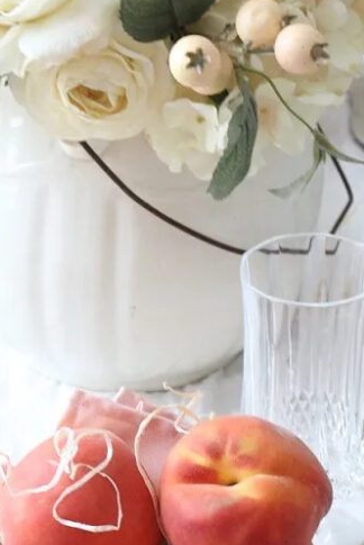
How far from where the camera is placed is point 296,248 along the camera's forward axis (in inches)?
31.1

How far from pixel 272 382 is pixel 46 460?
0.61 feet

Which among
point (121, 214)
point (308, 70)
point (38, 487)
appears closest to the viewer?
point (38, 487)

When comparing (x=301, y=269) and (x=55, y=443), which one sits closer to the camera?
(x=55, y=443)

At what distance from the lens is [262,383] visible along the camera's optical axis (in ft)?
2.50

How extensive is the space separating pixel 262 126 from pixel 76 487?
0.28 meters

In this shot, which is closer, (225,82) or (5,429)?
(225,82)

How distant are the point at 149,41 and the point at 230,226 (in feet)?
0.55

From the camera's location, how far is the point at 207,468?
616mm

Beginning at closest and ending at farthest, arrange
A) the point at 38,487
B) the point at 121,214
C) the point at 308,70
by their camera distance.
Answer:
the point at 38,487 < the point at 308,70 < the point at 121,214

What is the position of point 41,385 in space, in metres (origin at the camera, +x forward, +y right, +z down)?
(0.95, -0.11, 0.09)

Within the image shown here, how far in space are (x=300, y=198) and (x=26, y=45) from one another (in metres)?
0.27

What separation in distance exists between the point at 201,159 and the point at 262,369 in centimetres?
14

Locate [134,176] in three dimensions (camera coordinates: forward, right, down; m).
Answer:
(0.83, -0.03, -0.06)

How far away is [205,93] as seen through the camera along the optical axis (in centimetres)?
75

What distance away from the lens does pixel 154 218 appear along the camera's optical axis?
0.86m

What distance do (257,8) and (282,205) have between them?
0.20 m

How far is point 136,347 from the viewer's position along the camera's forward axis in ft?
2.98

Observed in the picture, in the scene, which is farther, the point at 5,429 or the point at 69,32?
the point at 5,429

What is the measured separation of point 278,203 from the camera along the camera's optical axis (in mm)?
883

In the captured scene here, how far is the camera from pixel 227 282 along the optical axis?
2.95 feet

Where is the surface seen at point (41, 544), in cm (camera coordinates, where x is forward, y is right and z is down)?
(60, -7, 13)

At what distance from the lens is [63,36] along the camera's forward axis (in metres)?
0.71
